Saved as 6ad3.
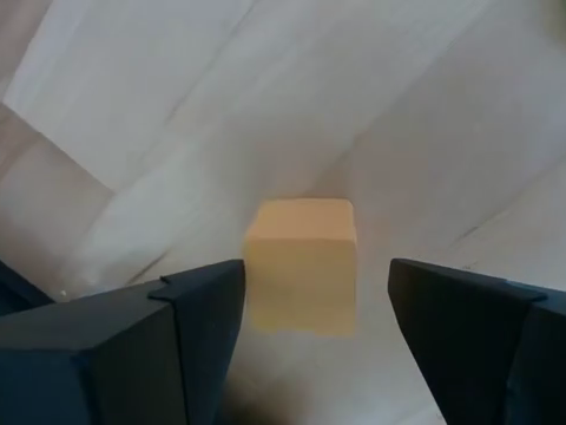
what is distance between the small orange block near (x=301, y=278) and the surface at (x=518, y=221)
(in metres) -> 0.070
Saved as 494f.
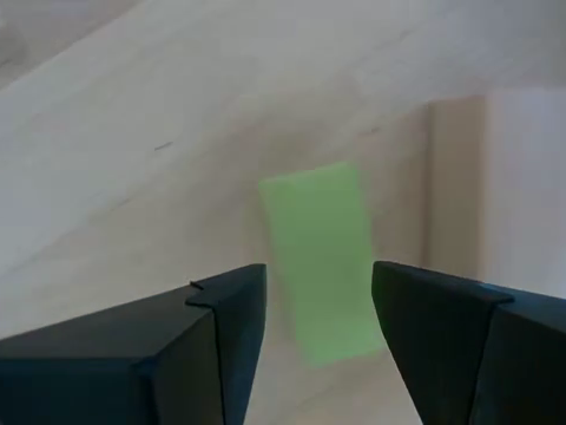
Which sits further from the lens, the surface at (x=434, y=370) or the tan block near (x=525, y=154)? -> tan block near (x=525, y=154)
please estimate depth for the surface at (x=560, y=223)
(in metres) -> 0.141
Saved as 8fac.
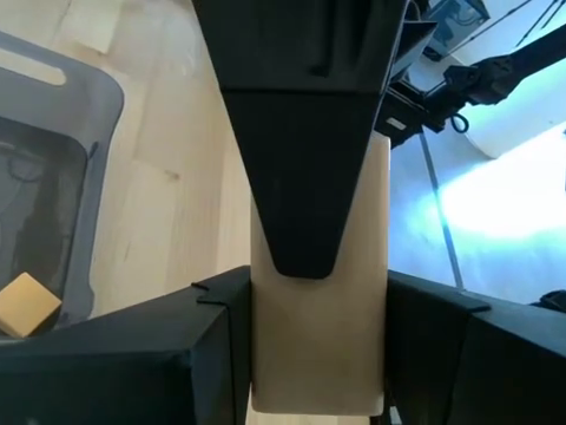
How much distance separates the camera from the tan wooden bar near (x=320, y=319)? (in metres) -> 0.090
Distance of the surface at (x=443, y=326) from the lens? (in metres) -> 0.068
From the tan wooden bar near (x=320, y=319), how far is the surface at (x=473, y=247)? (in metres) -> 2.674
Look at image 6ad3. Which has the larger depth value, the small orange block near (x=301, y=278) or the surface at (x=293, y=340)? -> surface at (x=293, y=340)
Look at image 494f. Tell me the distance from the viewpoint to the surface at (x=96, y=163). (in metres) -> 0.115
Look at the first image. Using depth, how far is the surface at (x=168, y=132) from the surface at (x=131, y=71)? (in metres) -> 0.020
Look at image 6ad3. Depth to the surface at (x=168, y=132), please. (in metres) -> 0.115
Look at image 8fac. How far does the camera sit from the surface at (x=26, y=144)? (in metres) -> 0.313
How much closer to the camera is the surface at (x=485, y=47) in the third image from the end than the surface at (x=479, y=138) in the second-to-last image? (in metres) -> 0.029
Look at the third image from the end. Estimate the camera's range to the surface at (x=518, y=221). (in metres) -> 0.115
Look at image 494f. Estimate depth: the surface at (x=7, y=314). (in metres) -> 0.119
